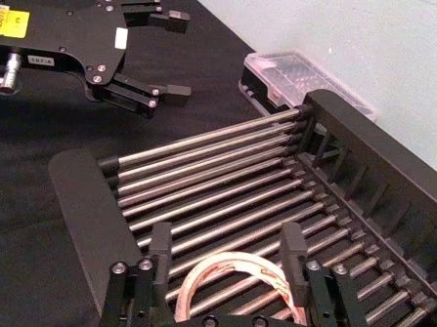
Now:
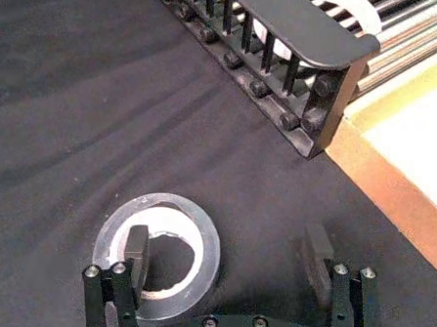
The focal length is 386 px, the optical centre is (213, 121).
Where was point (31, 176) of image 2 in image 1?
out of view
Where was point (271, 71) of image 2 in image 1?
out of view
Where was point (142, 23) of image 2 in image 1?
[52, 288]
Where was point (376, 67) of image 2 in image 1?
out of view
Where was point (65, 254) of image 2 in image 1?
out of view
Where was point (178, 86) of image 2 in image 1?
out of view
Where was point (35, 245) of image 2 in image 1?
out of view
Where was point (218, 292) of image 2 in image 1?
out of view
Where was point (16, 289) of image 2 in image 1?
out of view
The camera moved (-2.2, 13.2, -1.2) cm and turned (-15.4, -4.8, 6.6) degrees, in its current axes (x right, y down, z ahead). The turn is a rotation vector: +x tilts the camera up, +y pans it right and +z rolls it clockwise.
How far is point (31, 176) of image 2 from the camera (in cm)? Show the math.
Same point in image 1: out of view, so can't triangulate
Depth ≈ 22.9 cm
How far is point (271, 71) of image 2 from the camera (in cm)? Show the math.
Same point in image 1: out of view, so can't triangulate
Depth ≈ 25.4 cm
